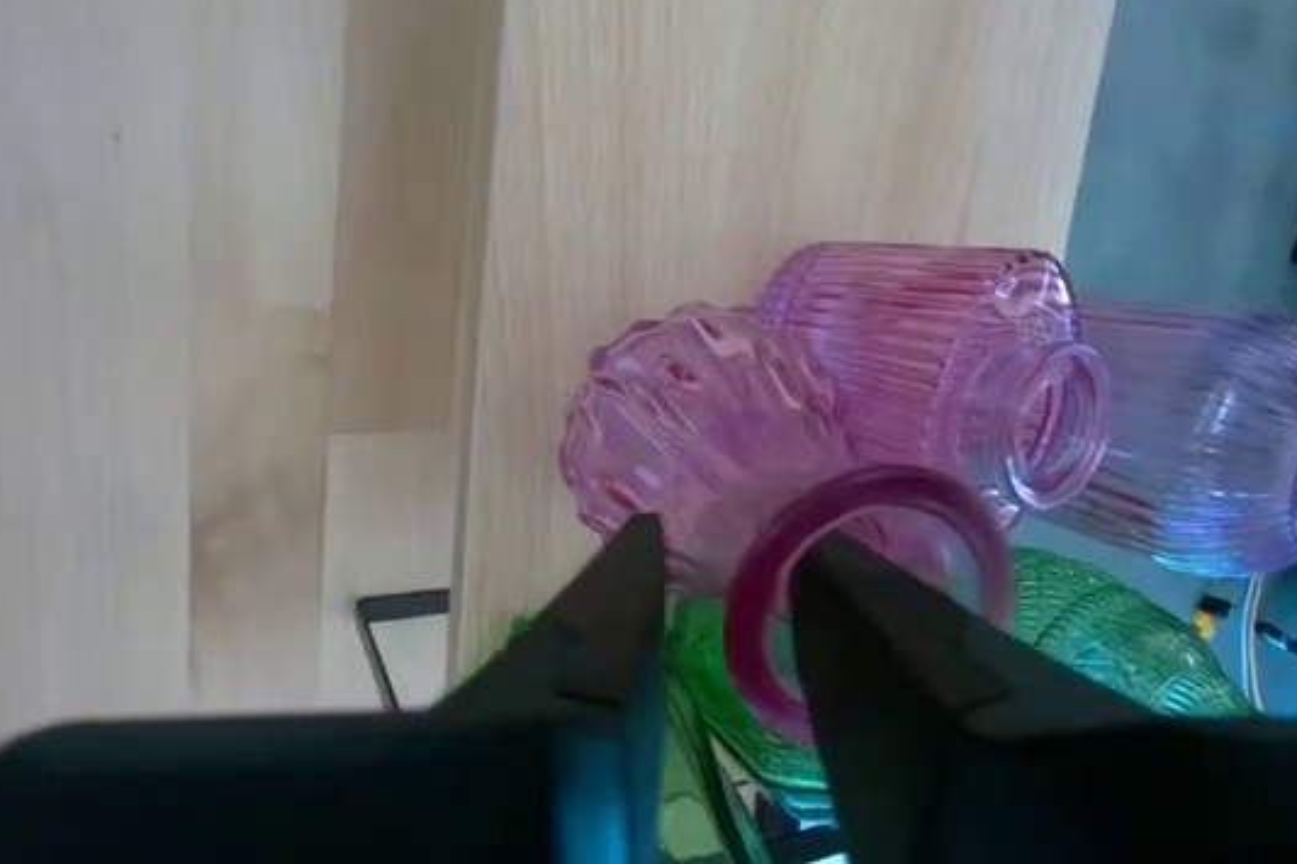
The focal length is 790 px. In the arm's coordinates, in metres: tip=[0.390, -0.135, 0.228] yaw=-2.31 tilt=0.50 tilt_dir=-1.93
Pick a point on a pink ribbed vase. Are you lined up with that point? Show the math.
Pink ribbed vase: pixel (706, 446)
Going straight down, the gripper lands at: (606, 496)
Offset right in the image ≈ 0.010 m
Offset up in the image ≈ 0.012 m
Image right, in the arm's axes = (cos(yaw), sin(yaw)) = (cos(-2.31), sin(-2.31)) = (-0.674, -0.739)
Image up, in the arm's axes = (-sin(yaw), cos(yaw)) = (0.739, -0.674)
Move = offset right × image right + offset up × image up = 0.010 × (-0.674, -0.739) + 0.012 × (0.739, -0.674) = (0.002, -0.015) m
New position = tip + move = (0.390, -0.135) + (0.002, -0.015) = (0.392, -0.150) m
Distance to move = √(0.002² + (-0.015)²) = 0.015 m
Lined up (within 0.02 m)? 0.015 < 0.02, so yes
